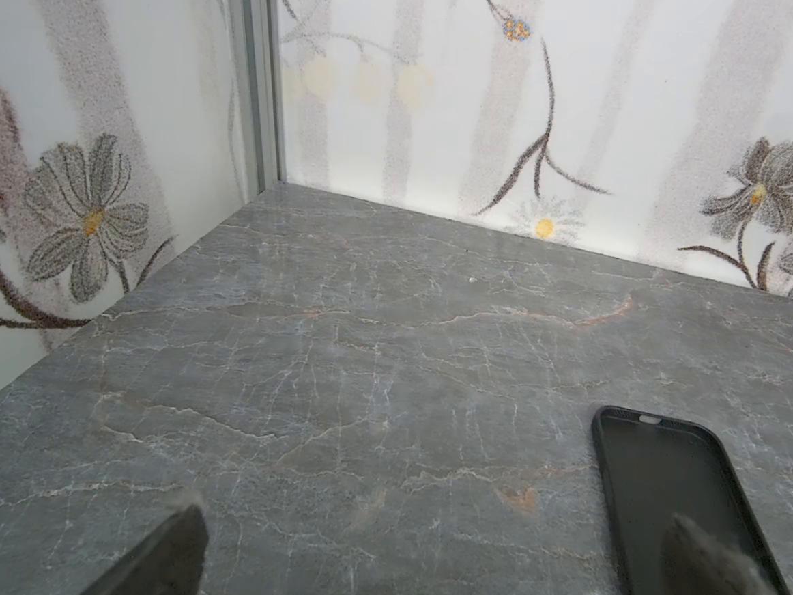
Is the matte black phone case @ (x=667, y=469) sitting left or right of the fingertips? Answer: right
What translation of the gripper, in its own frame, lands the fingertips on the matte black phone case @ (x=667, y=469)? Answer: right by 5.3 inches, down by 4.6 inches, forward by 4.7 inches
